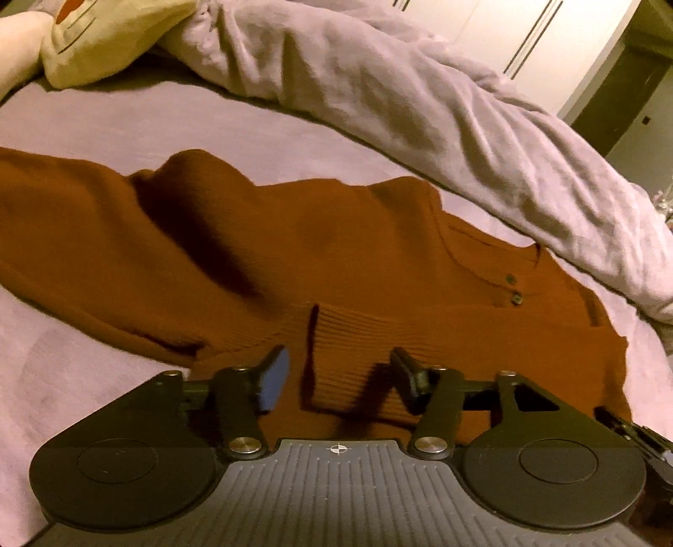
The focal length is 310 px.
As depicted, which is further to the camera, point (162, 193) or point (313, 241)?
point (313, 241)

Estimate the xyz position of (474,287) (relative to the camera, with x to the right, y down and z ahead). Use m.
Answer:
(0.118, 0.010, 0.252)

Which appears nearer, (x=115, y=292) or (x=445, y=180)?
(x=115, y=292)

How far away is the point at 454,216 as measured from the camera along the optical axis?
31.0 centimetres

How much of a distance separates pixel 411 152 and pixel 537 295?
0.717ft

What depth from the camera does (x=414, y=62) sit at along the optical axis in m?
0.316

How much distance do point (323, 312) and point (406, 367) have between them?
0.063 m

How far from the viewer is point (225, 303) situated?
0.163 meters

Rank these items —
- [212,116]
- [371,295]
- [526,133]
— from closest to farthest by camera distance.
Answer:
1. [371,295]
2. [212,116]
3. [526,133]

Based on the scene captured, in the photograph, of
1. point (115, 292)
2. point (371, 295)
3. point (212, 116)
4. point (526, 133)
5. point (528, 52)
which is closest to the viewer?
point (115, 292)

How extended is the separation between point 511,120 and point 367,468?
1.512 feet

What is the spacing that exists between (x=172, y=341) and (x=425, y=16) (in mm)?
2110

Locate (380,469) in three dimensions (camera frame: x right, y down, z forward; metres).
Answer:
(0.009, 0.039, 0.053)

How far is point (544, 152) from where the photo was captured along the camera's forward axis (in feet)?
1.168

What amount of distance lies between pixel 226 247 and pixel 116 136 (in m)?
0.202

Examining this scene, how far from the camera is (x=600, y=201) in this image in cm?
36.1

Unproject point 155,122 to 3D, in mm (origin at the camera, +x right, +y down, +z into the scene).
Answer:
(-187, -156, 252)

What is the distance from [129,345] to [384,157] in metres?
0.325

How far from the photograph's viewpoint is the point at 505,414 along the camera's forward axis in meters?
0.066

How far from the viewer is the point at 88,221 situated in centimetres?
15.7

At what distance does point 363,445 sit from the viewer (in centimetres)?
6.0

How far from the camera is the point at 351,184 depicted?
0.968 feet

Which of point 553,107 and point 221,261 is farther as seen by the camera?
point 553,107
